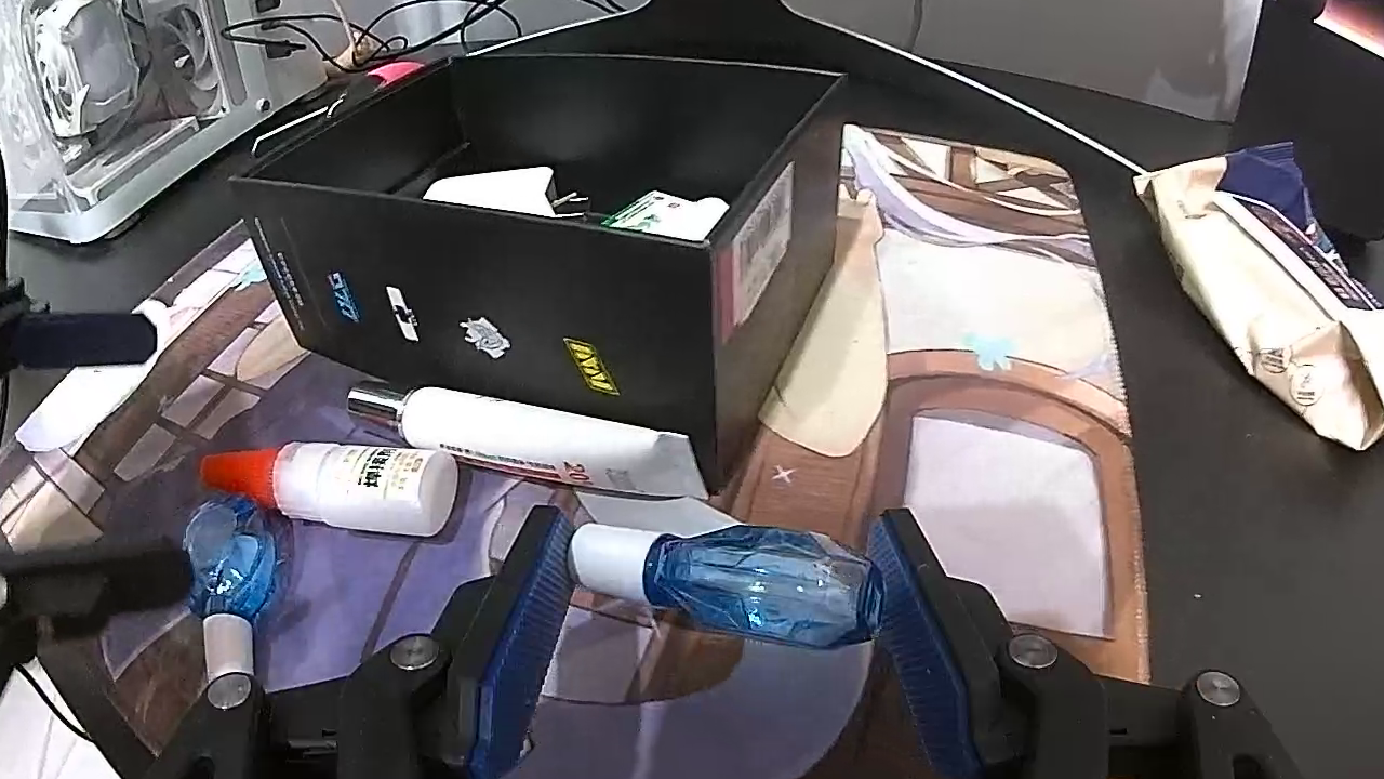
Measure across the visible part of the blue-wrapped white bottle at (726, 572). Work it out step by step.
Actual span ~ 1.8 cm
Edges: (717, 630), (735, 524)
Apparent span = sqrt((735 - 717)**2 + (630 - 524)**2) = 108 px
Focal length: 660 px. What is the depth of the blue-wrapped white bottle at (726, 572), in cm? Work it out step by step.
Depth = focal length * actual span / apparent span = 660 * 1.8 / 108 = 11.0 cm
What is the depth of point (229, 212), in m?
0.320
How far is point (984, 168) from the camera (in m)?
0.309
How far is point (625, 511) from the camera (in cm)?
16.3
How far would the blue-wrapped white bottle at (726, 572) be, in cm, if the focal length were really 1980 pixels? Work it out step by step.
Depth = focal length * actual span / apparent span = 1980 * 1.8 / 108 = 33.0 cm
